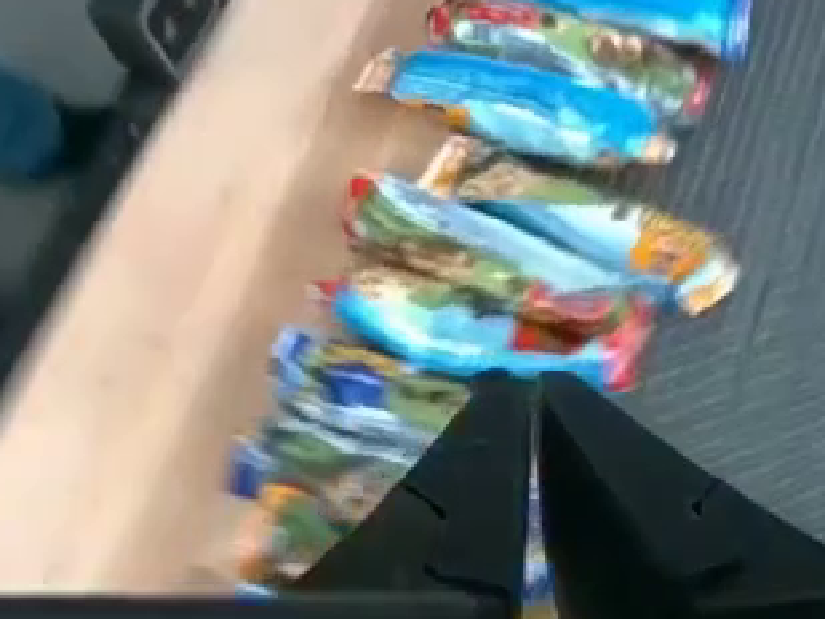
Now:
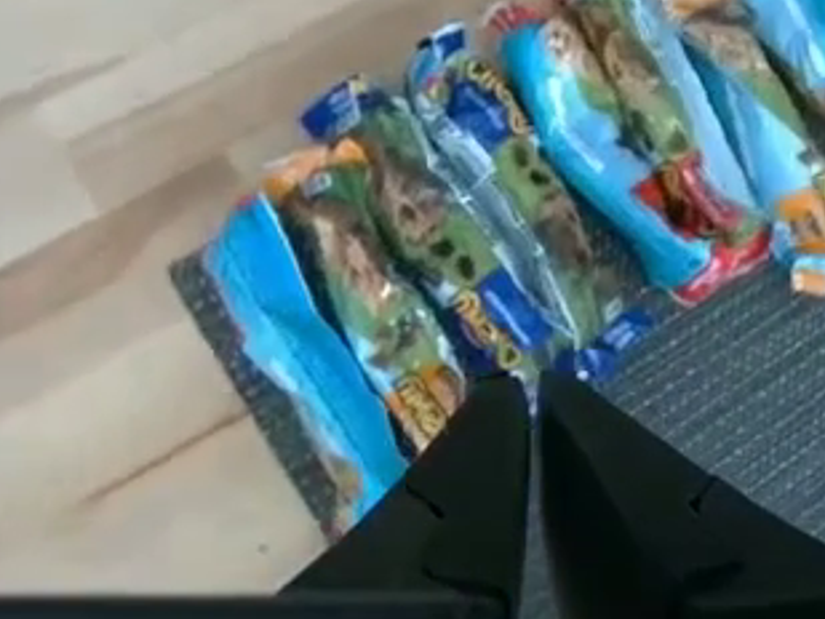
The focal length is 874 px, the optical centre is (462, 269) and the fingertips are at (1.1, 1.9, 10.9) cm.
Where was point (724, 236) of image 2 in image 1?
[604, 325]
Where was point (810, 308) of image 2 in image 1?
[722, 314]
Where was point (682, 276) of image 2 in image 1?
[599, 379]
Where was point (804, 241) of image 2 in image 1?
[673, 273]
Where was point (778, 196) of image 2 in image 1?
[626, 257]
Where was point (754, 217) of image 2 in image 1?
[618, 291]
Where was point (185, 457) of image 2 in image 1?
out of view
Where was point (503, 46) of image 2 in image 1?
[339, 315]
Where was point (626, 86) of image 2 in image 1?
[447, 274]
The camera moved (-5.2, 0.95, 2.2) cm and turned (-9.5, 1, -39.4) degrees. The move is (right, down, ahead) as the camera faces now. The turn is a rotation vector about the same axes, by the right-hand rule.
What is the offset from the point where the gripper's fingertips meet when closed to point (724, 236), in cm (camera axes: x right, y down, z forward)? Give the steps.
Same point in image 1: (604, 325)
Lens distortion: small
Without the rotation = (604, 325) rotated by (9.5, -1, 39.4) degrees = (569, 263)
Parallax in x = 569 - 724 = -155 px
Pixels from centre = 569 - 462 = 107 px
Depth = (focal length · move right - pixels from centre · move ahead) / parallax = (874 · (-5.2) - 107 · 2.2) / (-155) = (-4544.8 - 235.4) / (-155) = -4780.2 / (-155) = 30.8 cm
Right of the camera = (x - centre x) · depth / focal length = (724 - 462) · 30.8 / 874 = 9.2 cm
Down from the camera = (y - centre y) · depth / focal length = (236 - 269) · 30.8 / 874 = -1.2 cm
From the fingertips = (right, down, depth) - fingertips = (9.2, -1.2, 30.8) - (1.1, 1.9, 10.9) = (8.1, -3.1, 19.9) cm
Would the fingertips close on that exact spot? no
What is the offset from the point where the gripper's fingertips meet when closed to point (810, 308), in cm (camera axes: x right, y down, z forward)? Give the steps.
Same point in image 1: (722, 314)
Lens distortion: small
Without the rotation = (722, 314) rotated by (9.5, -1, 39.4) degrees = (665, 328)
Parallax in x = 665 - 810 = -145 px
Pixels from centre = 665 - 462 = 203 px
Depth = (focal length · move right - pixels from centre · move ahead) / parallax = (874 · (-5.2) - 203 · 2.2) / (-145) = (-4544.8 - 446.6) / (-145) = -4991.4 / (-145) = 34.4 cm
Right of the camera = (x - centre x) · depth / focal length = (810 - 462) · 34.4 / 874 = 13.7 cm
Down from the camera = (y - centre y) · depth / focal length = (308 - 269) · 34.4 / 874 = 1.5 cm
From the fingertips = (right, down, depth) - fingertips = (13.7, 1.5, 34.4) - (1.1, 1.9, 10.9) = (12.6, -0.4, 23.5) cm
Would the fingertips close on that exact spot? no
